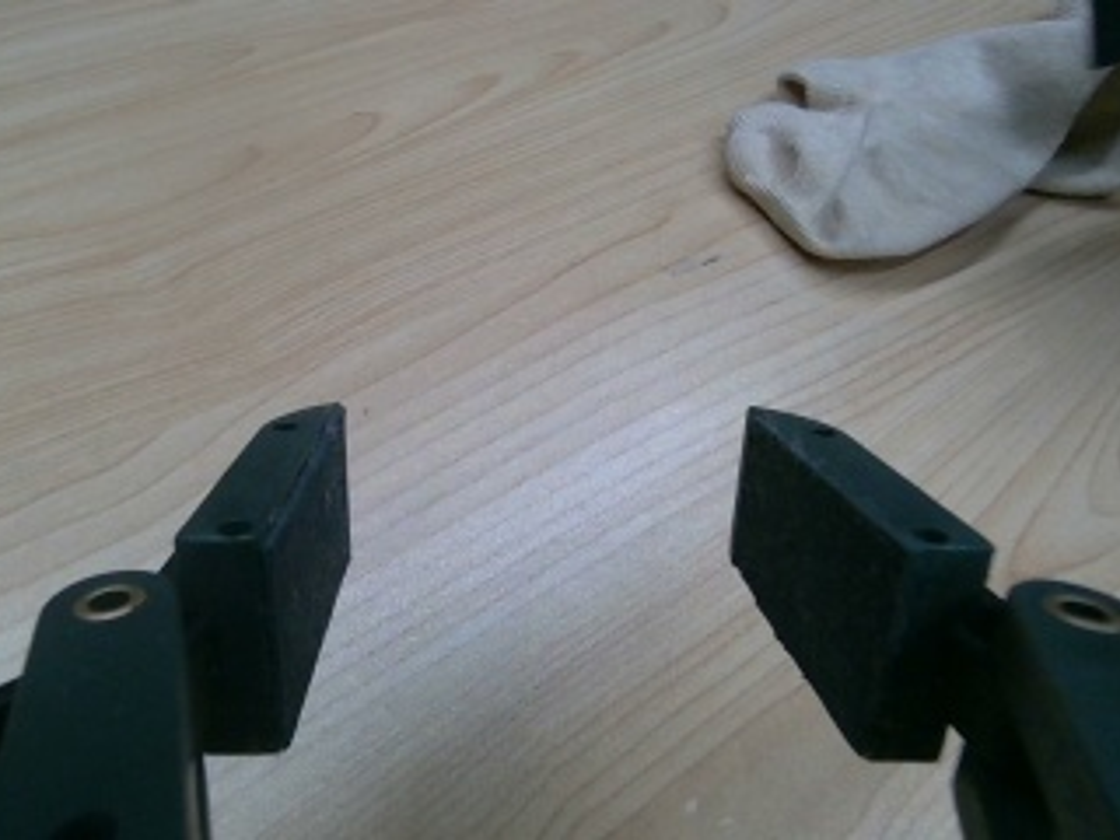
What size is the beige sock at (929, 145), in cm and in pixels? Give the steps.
Physical size ~ 10.8 cm
Edge pixels: (735, 182), (1076, 118)
Size in the image = sqrt((1076 - 735)**2 + (182 - 118)**2) = 347 px
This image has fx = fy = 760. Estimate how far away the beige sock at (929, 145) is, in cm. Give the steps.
Distance = focal length * physical size / size in the image = 760 * 10.8 / 347 = 23.7 cm
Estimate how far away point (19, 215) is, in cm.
22.0
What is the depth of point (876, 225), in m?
0.221
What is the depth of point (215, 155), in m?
0.240
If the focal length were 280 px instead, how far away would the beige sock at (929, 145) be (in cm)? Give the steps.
Distance = focal length * physical size / size in the image = 280 * 10.8 / 347 = 8.7 cm
